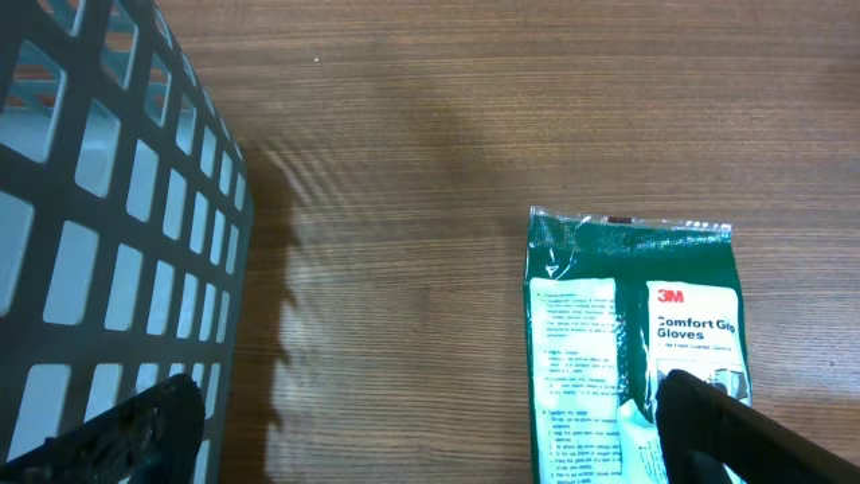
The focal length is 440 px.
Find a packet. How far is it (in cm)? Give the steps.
Location: (632, 284)
Edge pixels: (527, 347), (743, 339)
Size in the image = √((743 - 527)² + (347 - 339)²) = 216 px
True size ≈ 13.2 cm
Depth = focal length · true size / size in the image = 440 · 13.2 / 216 = 26.9 cm
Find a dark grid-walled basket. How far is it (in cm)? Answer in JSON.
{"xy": [126, 207], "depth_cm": 14.3}
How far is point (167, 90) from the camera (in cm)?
16.9
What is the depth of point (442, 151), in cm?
31.0
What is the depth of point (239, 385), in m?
0.267
